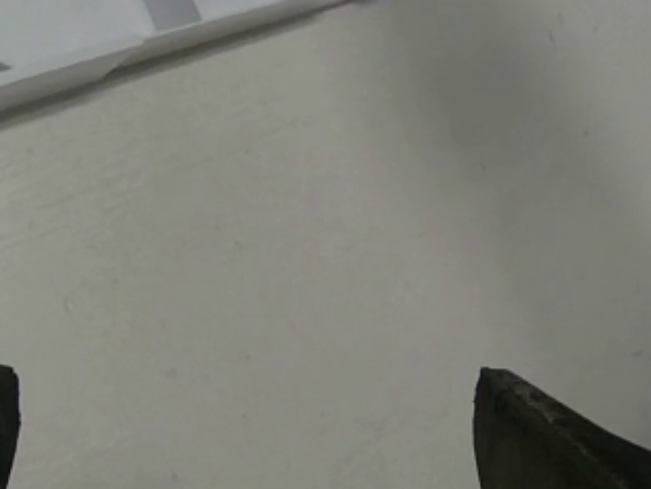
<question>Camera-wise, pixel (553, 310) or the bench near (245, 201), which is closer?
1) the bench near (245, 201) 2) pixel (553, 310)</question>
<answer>1</answer>
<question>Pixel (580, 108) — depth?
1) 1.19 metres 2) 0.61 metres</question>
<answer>2</answer>
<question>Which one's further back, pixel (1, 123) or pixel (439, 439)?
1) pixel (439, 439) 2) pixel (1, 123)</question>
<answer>1</answer>
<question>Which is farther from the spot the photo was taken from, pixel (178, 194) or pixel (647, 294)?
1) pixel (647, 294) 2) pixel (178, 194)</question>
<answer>1</answer>
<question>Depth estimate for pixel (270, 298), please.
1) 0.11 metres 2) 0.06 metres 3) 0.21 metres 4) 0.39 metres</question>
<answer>4</answer>
